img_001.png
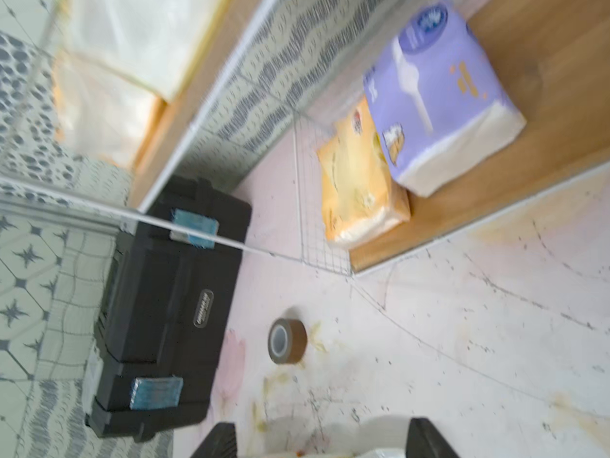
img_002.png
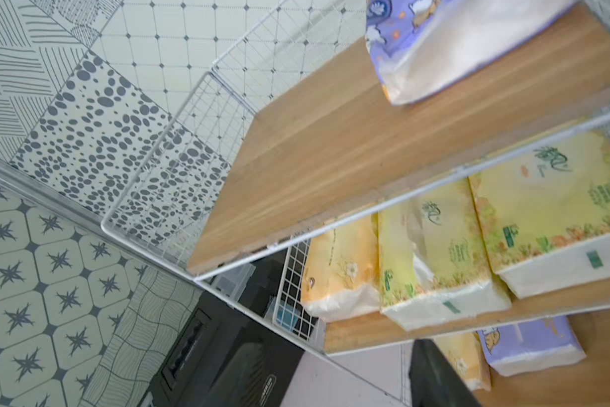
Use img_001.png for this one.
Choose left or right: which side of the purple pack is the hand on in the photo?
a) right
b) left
b

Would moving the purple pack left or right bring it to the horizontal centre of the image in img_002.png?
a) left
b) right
a

